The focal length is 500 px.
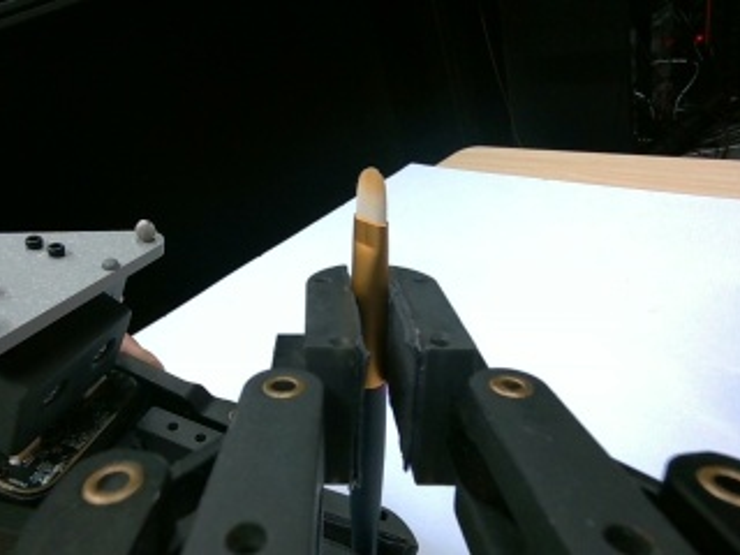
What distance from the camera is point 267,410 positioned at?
0.06 meters

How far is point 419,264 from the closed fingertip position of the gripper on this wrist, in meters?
0.35

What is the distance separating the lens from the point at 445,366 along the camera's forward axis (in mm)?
77

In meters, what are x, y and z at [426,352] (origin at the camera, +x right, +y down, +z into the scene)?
(0.008, 0.011, 0.076)

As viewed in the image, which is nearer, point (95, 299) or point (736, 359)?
point (95, 299)

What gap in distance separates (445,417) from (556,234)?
39.1cm

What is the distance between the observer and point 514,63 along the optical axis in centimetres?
152.9

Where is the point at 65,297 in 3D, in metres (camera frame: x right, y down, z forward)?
(-0.072, 0.005, 0.113)

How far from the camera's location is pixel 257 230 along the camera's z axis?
1.34 metres

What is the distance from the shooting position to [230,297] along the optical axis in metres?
0.52

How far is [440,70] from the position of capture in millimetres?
1474

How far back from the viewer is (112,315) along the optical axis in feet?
0.45

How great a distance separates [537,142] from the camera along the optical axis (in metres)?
1.65

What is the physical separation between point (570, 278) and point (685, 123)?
1676 mm

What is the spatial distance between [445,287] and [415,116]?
134.6 centimetres

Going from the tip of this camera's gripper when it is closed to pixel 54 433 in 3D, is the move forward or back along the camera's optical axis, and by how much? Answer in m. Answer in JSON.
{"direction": "forward", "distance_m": 0.025}

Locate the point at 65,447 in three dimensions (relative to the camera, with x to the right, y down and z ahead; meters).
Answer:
(-0.086, 0.048, 0.135)

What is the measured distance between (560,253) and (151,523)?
0.41 metres

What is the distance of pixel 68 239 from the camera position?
0.13 metres

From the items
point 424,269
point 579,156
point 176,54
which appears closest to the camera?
point 424,269

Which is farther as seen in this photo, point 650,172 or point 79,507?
point 650,172

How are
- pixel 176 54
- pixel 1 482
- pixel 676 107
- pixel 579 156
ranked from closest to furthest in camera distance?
pixel 1 482, pixel 579 156, pixel 176 54, pixel 676 107

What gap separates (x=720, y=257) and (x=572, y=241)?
0.321ft

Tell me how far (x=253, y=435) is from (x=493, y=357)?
29.8 centimetres

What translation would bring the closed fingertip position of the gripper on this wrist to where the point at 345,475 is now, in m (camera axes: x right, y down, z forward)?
(-0.002, 0.025, -0.033)

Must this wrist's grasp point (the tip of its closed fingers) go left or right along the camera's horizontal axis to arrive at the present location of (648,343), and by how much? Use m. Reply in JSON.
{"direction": "right", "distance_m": 0.165}

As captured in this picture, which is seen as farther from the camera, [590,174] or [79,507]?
[590,174]
